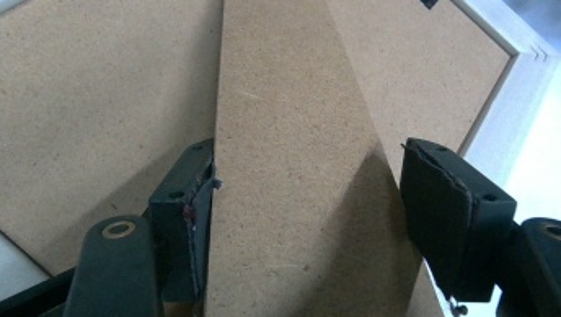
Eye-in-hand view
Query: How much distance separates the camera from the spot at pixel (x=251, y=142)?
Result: The depth is 9.0 cm.
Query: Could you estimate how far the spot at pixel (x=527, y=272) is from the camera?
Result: Roughly 6.2 cm from the viewpoint.
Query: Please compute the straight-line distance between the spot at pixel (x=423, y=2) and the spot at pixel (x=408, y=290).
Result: Roughly 15.4 cm.
